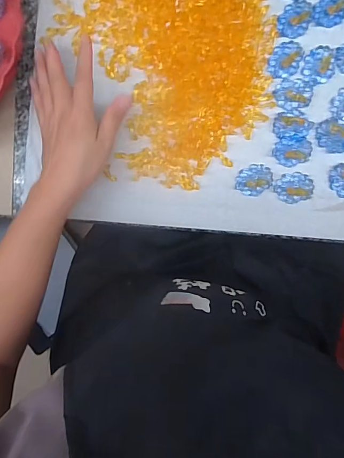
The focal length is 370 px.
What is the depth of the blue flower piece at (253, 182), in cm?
38.0
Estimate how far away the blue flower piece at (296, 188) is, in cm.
37.4
